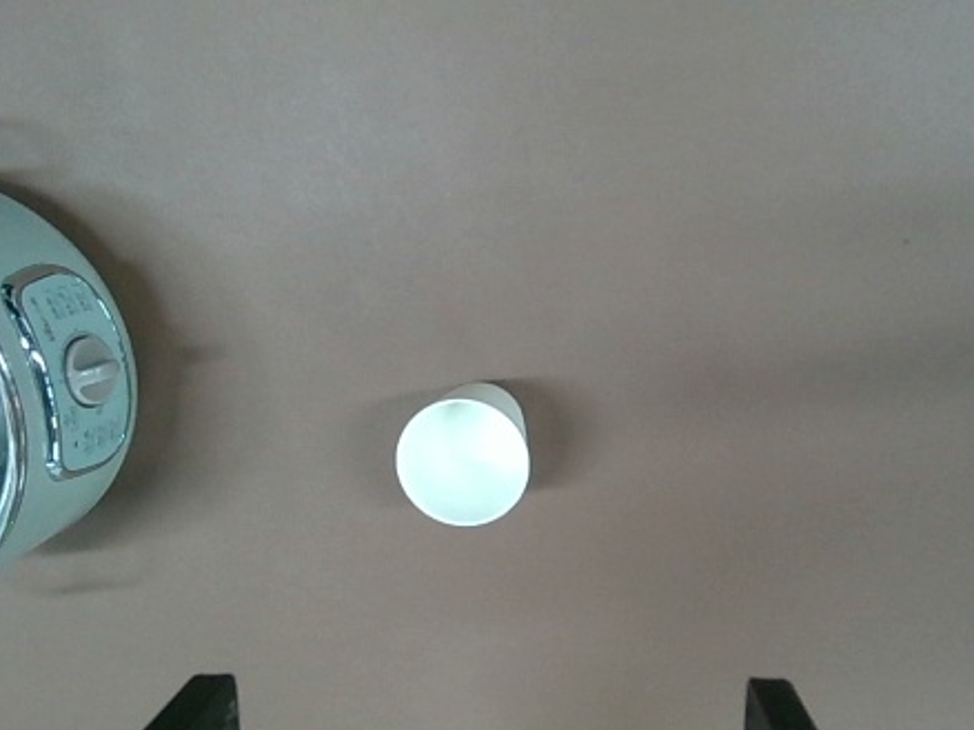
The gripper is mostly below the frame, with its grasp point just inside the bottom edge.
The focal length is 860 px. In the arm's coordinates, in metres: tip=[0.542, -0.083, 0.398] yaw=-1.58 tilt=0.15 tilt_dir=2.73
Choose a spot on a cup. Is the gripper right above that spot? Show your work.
Cup: at (462, 451)
Going straight down, the gripper lands at: (567, 356)
Offset right in the image ~ -0.057 m
Offset up in the image ~ -0.040 m
Image right, in the arm's axes = (cos(yaw), sin(yaw)) = (cos(-1.58), sin(-1.58)) = (-0.009, -1.000)
Image up, in the arm's axes = (-sin(yaw), cos(yaw)) = (1.000, -0.009)
Move = offset right * image right + offset up * image up = -0.057 * (-0.009, -1.000) + (-0.040) * (1.000, -0.009) = (-0.039, 0.057) m
Target = tip + move = (0.542, -0.083) + (-0.039, 0.057) = (0.503, -0.026) m
Length of the move = sqrt((-0.039)**2 + 0.057**2) = 0.069 m
Lined up (within 0.02 m)? 0.069 >= 0.02, so no
